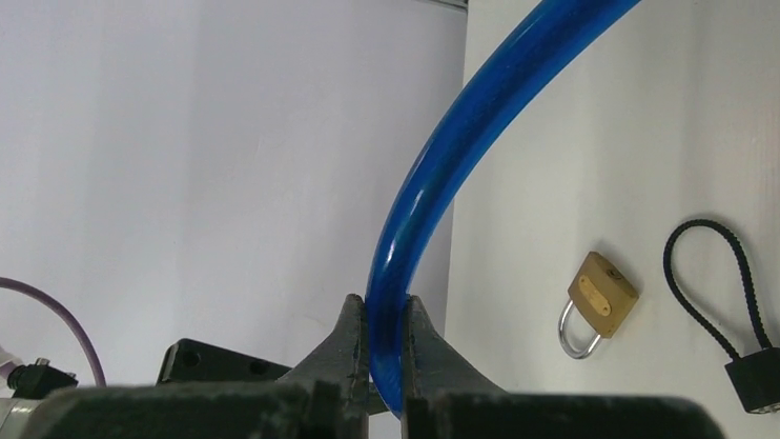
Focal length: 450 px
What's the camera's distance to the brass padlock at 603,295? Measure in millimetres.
Approximately 403 millimetres
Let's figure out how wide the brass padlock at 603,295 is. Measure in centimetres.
Approximately 5.7 centimetres
